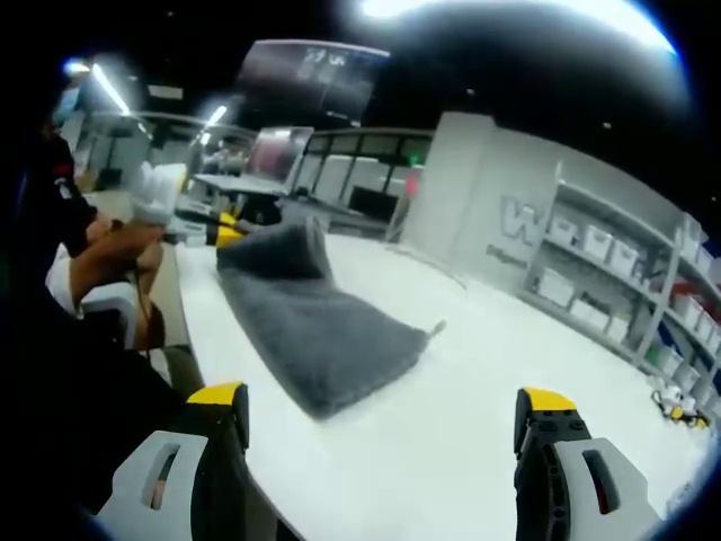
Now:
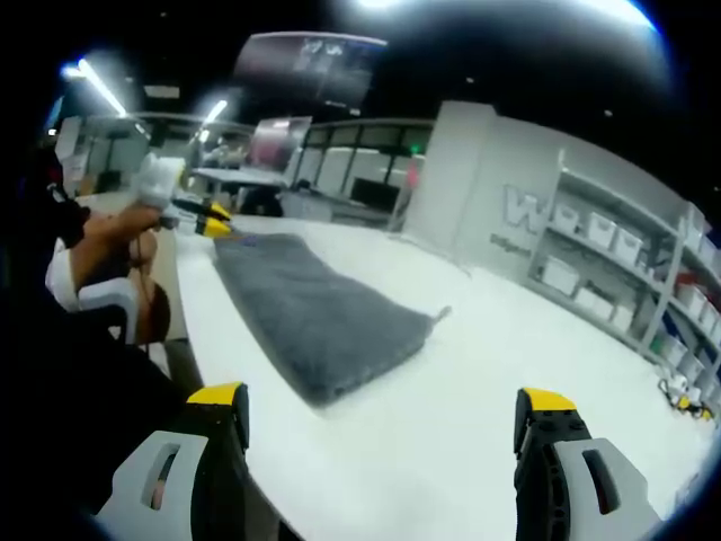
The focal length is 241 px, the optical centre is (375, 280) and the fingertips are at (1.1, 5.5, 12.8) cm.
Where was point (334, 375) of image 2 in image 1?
[335, 391]
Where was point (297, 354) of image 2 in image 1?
[299, 369]
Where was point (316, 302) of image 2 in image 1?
[316, 317]
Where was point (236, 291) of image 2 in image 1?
[237, 303]
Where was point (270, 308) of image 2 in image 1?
[273, 322]
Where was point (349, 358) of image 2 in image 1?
[349, 373]
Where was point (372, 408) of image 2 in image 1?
[370, 422]
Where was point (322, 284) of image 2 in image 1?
[322, 298]
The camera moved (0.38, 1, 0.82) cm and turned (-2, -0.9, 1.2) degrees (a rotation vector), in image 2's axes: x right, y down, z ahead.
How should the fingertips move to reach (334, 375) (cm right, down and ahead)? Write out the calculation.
Same point in image 1: (335, 391)
Lens distortion: small
Corrected for the turn = (335, 391) rotated by (2, 0.9, -1.2) degrees = (342, 381)
Shift in x = 342 - 334 = 8 px, too small to triangulate
Depth ~ 16.9 cm
Right of the camera ~ -3.1 cm
Down from the camera ~ 7.2 cm
From the fingertips = (right, down, depth) - fingertips = (-3.1, 7.2, 16.9) - (1.1, 5.5, 12.8) = (-4.2, 1.7, 4.1) cm
Between the fingers? no
